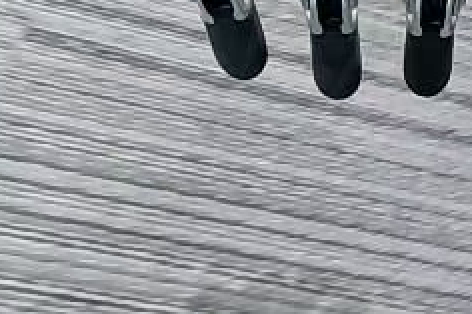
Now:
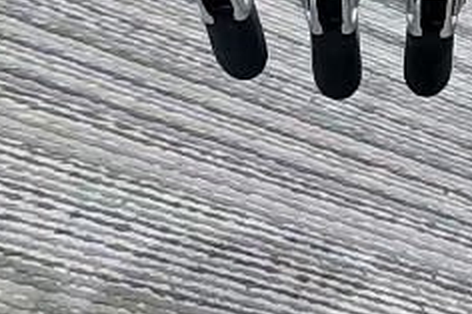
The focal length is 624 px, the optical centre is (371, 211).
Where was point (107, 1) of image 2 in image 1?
[265, 164]
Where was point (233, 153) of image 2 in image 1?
[386, 289]
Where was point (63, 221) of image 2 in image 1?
out of view
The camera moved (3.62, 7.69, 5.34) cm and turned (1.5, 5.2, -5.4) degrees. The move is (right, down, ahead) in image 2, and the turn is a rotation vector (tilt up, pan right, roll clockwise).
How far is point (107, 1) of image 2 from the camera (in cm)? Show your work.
In image 1: (265, 164)
Lens distortion: small
Corrected for the turn = (265, 164) rotated by (-1.5, -5.2, 5.4) degrees = (210, 167)
Parallax in y = 167 - 1 = 166 px
Pixels from centre = 167 - 211 = -44 px
Depth = (focal length × move down - pixels from centre × move ahead) / parallax = (624 × 7.69 - (-44) × 5.34) / 166 = (4798.56 - (-234.96)) / 166 = 5033.52 / 166 = 30.3 cm
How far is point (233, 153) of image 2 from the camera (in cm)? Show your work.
In image 1: (386, 289)
Lens distortion: small
Corrected for the turn = (386, 289) rotated by (-1.5, -5.2, 5.4) degrees = (321, 304)
Parallax in y = 304 - 153 = 151 px
Pixels from centre = 304 - 211 = 93 px
Depth = (focal length × move down - pixels from centre × move ahead) / parallax = (624 × 7.69 - 93 × 5.34) / 151 = (4798.56 - 496.62) / 151 = 4301.94 / 151 = 28.5 cm
